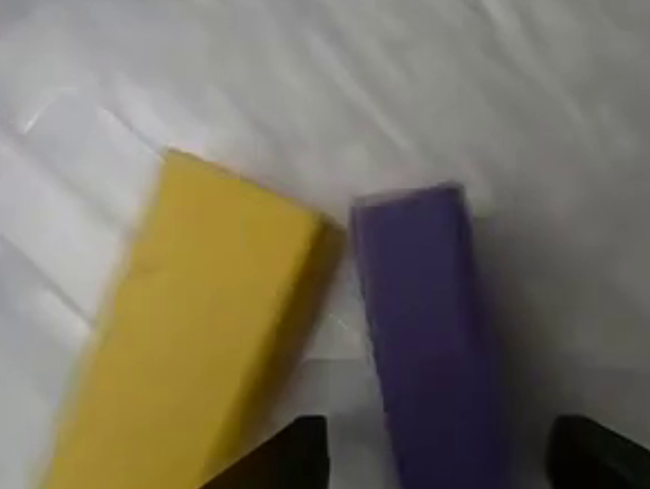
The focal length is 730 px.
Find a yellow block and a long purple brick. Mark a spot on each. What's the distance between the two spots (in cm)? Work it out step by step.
Yellow block: pixel (191, 357), depth ≈ 9.9 cm
Long purple brick: pixel (433, 346), depth ≈ 8.9 cm
Difference in the image plane ≈ 3.2 cm
Depth difference = 9.9 - 8.9 = 1.0 cm
Straight-line distance = √(difference in the image plane² + depth difference²) = √(3.2² + 1.0²) = 3.4 cm
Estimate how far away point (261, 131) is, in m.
0.11
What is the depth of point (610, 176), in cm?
10.5
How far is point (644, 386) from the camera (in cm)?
10.5
